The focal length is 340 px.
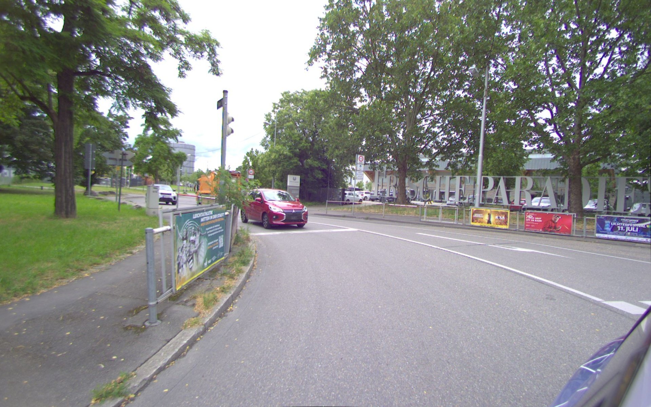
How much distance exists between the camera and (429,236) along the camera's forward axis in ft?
36.7

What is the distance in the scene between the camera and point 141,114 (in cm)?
1064

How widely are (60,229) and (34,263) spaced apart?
3.05 m

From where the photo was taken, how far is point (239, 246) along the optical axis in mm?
7031

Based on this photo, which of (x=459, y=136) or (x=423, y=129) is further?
(x=459, y=136)

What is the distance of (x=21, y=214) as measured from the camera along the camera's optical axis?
9923 mm

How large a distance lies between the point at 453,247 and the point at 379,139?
18.3m

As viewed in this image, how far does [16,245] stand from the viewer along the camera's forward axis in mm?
5816

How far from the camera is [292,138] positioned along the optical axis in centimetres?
3539

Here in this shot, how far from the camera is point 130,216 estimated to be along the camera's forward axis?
11302 mm

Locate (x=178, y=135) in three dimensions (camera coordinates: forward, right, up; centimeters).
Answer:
(6016, -2546, 1099)

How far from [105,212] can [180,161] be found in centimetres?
5140

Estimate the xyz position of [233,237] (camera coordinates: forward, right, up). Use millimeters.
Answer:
(7326, -1905, -805)

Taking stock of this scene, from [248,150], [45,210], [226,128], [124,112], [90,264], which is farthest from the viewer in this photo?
[248,150]

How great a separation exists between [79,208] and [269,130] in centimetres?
2806

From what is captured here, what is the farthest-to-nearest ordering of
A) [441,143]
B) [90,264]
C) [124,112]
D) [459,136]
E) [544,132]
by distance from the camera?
[459,136]
[441,143]
[544,132]
[124,112]
[90,264]

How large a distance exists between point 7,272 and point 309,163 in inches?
1274

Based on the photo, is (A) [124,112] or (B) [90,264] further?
(A) [124,112]

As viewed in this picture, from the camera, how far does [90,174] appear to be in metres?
41.4

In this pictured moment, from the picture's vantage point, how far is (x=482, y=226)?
17.2 metres

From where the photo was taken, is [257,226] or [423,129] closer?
[257,226]

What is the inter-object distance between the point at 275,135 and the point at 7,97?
27.4 meters

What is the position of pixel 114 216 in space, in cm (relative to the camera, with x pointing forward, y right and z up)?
(1063, -652, -52)
